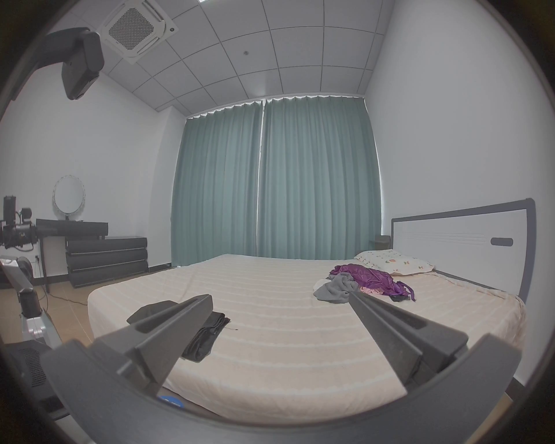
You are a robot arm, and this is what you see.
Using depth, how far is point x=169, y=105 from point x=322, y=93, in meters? ~2.716 meters
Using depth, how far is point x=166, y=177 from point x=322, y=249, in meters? ~2.739 meters
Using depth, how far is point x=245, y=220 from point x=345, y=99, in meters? ~2.493 meters
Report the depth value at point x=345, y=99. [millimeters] ~1872 millimeters
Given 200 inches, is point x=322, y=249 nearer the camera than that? yes
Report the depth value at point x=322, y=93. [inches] ~75.2 inches
